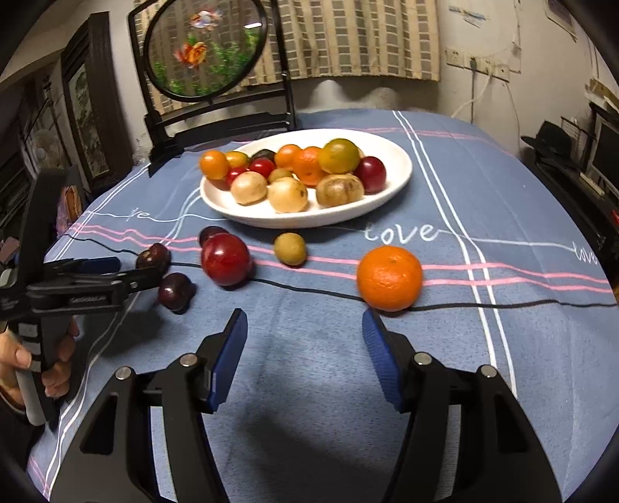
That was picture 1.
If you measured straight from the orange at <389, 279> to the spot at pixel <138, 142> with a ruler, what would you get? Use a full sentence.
From the orange at <389, 279> to the spot at pixel <138, 142> it is 1.784 metres.
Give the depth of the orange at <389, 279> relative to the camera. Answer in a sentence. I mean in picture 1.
The distance from the camera to the orange at <389, 279> comes out to 0.134 metres.
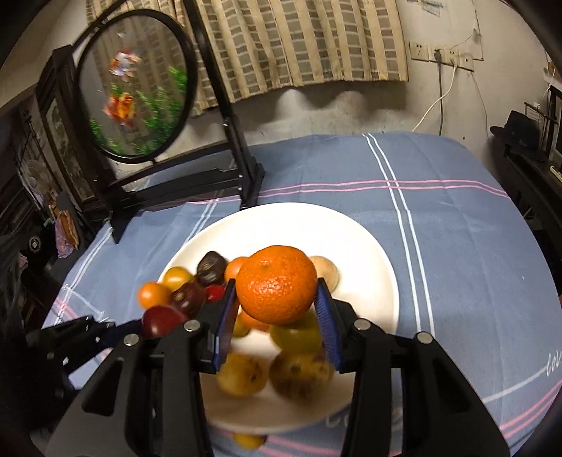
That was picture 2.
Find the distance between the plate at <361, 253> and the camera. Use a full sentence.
The estimated depth of the plate at <361, 253> from the camera is 0.206 metres.
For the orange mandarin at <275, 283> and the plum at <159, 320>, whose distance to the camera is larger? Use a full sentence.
Between the orange mandarin at <275, 283> and the plum at <159, 320>, the more distant from the lens is the plum.
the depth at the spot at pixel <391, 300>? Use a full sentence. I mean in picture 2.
Looking through the camera, the spot at pixel <391, 300> is about 0.155 metres away.
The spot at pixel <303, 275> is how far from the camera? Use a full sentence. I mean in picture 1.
In camera coordinates, the spot at pixel <303, 275> has a depth of 0.184 metres.
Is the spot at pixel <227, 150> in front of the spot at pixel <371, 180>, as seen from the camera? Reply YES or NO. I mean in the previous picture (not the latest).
NO.
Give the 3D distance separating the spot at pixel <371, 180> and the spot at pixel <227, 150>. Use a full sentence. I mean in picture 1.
As the crow flies, the spot at pixel <371, 180> to the spot at pixel <227, 150> is 0.339 metres.
